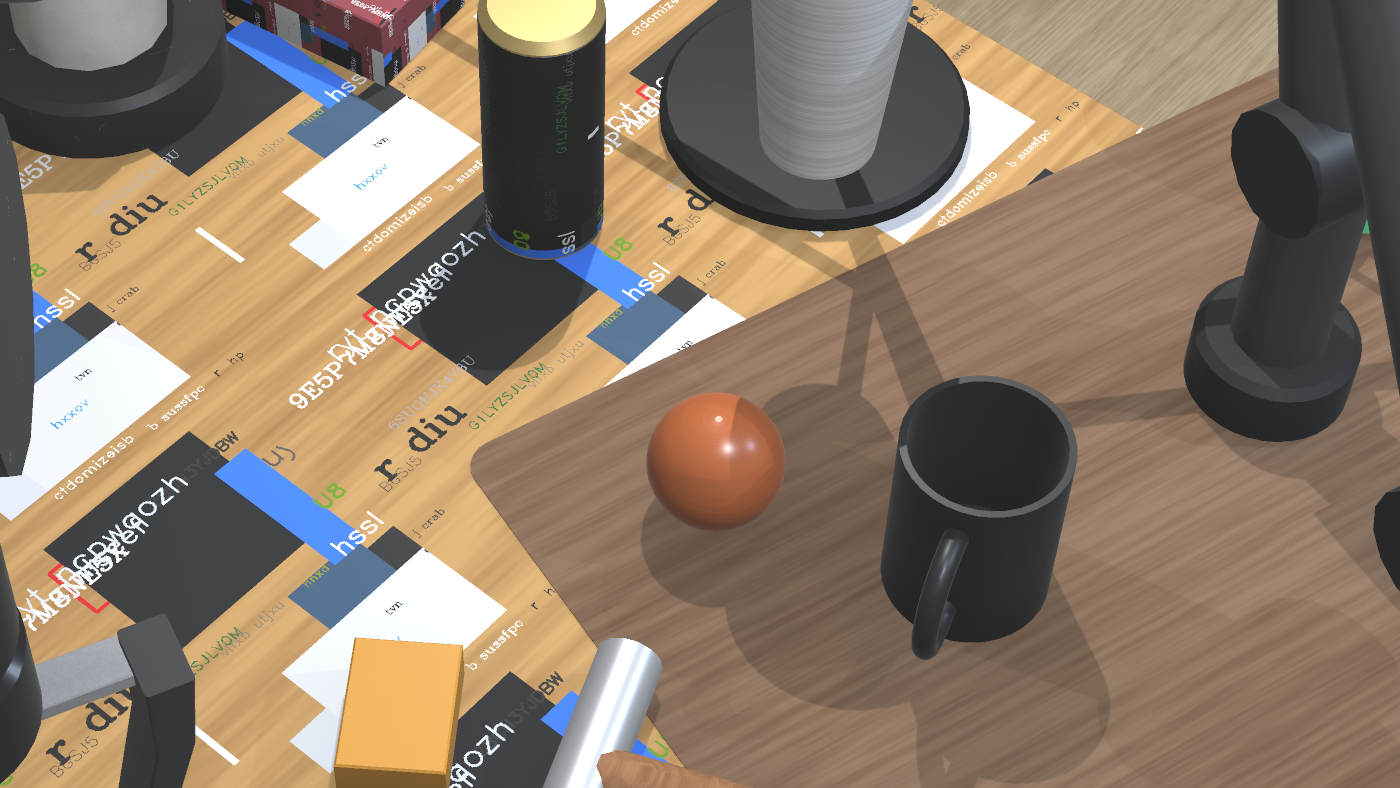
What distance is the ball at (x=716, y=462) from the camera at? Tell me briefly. The depth is 45.6 in.
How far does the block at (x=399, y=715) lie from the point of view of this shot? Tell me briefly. Depth: 43.8 in.
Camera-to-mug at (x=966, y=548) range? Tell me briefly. The mug at (x=966, y=548) sits about 44.1 in away.
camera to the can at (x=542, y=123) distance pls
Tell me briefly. 47.8 in.
